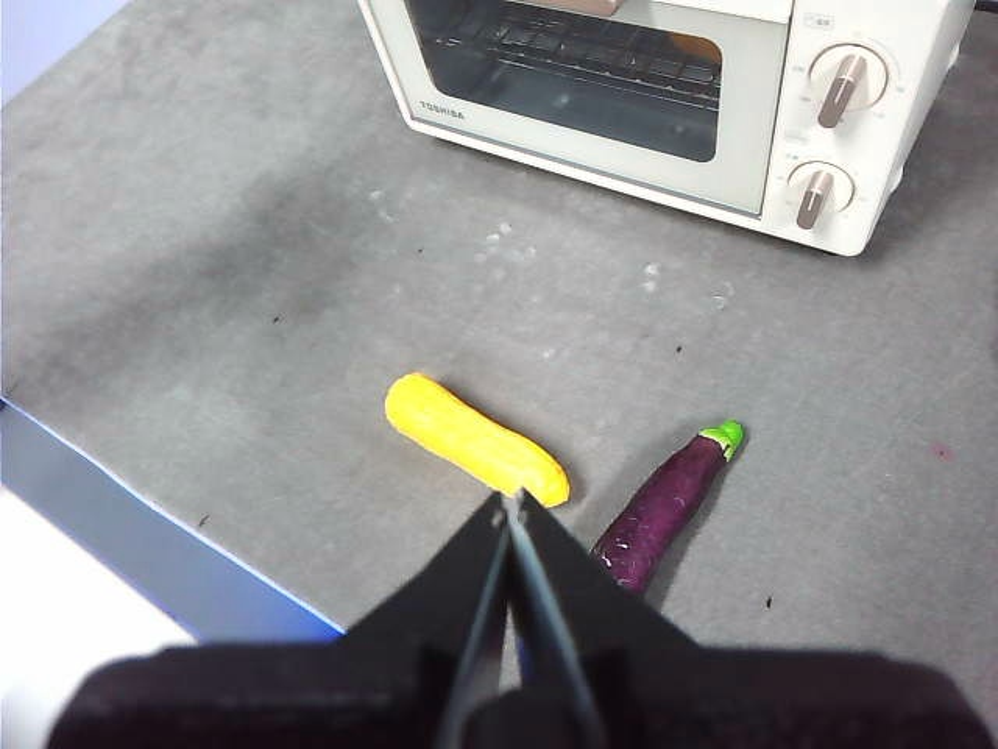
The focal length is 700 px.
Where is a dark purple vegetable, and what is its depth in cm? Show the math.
Location: (632, 546)
Endpoints: (646, 482), (694, 514)
Apparent span = sqrt((694 - 646)^2 + (514 - 482)^2) = 58 px
Actual span: about 3.0 cm
Distance = focal length * actual span / apparent span = 700 * 3.0 / 58 = 36.2 cm
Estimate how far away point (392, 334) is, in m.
0.51
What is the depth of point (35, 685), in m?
0.42
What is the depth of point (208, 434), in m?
0.49
